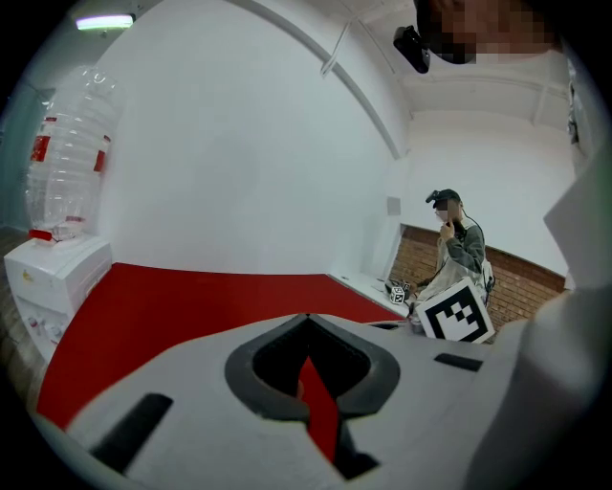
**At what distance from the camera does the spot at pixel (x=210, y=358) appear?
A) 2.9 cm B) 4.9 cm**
B

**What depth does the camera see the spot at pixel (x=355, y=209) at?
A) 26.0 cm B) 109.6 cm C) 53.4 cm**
B

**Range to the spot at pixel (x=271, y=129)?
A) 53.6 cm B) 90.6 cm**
A

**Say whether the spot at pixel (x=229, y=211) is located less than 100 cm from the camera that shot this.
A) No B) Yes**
B

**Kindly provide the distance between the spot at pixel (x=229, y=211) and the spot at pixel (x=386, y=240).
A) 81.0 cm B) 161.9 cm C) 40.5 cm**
B

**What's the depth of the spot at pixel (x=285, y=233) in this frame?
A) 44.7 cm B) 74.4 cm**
B

